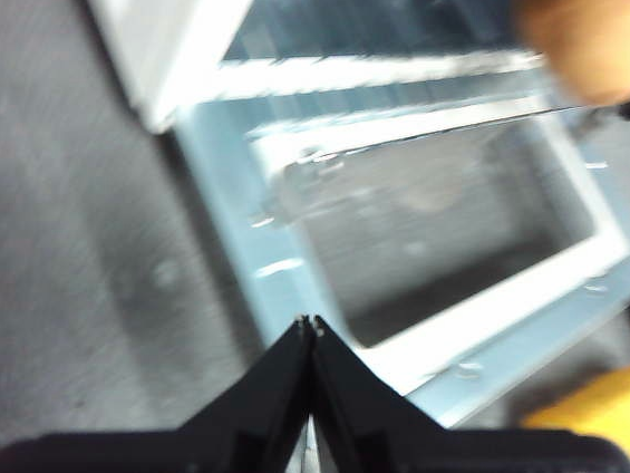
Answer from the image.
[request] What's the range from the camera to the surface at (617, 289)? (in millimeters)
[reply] 310 millimeters.
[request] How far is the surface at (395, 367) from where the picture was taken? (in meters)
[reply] 0.212 meters.
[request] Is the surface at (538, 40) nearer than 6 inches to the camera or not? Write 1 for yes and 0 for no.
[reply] 0
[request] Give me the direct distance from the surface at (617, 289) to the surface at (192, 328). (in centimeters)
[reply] 25.2 centimeters.
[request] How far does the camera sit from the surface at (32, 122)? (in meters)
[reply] 0.225 meters.
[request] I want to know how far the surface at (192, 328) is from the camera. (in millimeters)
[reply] 224 millimeters.
